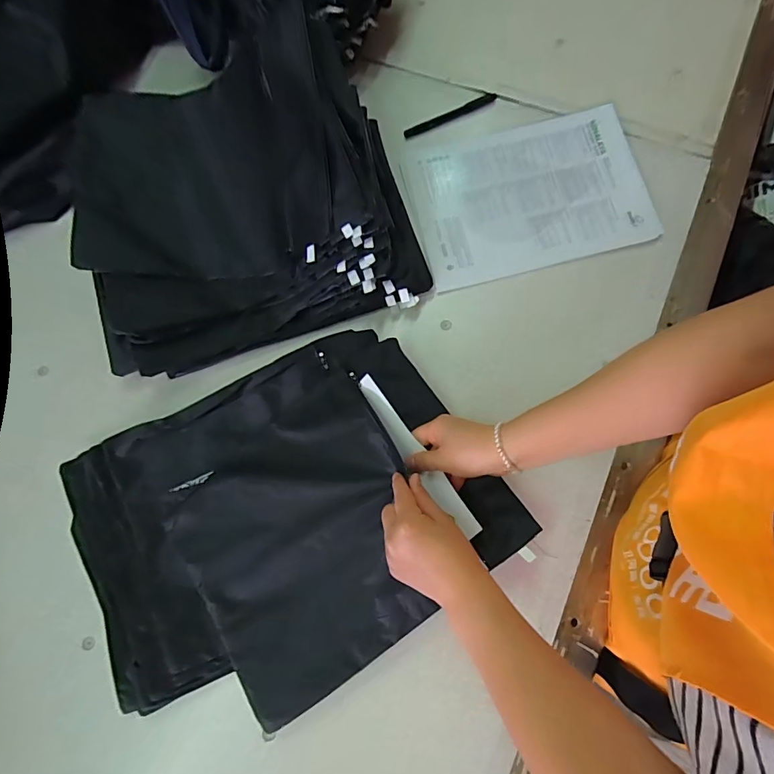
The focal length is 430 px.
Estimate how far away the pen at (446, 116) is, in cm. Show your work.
Edges: (404, 137), (496, 95)
Physical size parallel to the image plane ≈ 14.1 cm
Size in the image = √((496 - 404)² + (137 - 95)²) = 101 px
Distance from the camera = focal length × physical size / size in the image = 430 × 14.1 / 101 = 60.0 cm
